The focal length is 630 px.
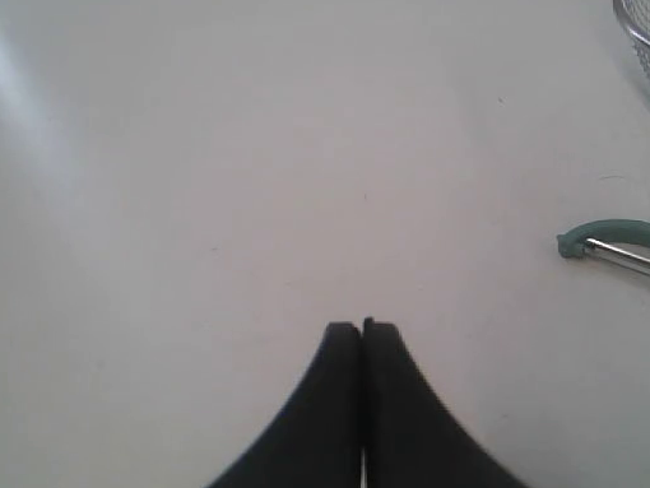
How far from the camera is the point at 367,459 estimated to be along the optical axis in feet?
0.32

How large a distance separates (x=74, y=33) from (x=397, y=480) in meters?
0.56

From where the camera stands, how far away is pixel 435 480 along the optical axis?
0.07m

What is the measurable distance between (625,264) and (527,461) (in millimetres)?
114

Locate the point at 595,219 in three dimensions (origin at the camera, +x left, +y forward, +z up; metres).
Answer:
(-0.139, 0.318, 0.012)

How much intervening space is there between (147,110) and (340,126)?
0.466 ft

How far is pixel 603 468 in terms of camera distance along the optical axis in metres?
0.23

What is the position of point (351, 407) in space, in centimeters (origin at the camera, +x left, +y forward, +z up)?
(-0.4, 8.9, -2.2)

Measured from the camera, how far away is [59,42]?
1.755 feet

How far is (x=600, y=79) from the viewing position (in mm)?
405

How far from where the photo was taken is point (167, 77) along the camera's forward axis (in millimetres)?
473

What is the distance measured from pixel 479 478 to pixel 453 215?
0.881 feet

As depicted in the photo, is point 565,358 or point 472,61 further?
point 472,61

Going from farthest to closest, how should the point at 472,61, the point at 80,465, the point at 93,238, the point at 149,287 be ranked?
the point at 472,61 > the point at 93,238 > the point at 149,287 > the point at 80,465

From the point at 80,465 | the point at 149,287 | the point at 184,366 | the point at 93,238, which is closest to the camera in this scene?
the point at 80,465

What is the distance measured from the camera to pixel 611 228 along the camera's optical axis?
0.997 ft

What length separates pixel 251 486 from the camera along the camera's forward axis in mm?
70

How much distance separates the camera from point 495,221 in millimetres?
325

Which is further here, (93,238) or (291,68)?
(291,68)

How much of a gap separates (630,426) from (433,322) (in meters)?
0.09

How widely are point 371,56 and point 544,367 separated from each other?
0.28 m

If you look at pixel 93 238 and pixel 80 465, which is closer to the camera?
pixel 80 465

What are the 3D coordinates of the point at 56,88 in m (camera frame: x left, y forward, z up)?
(0.202, 0.479, 0.118)
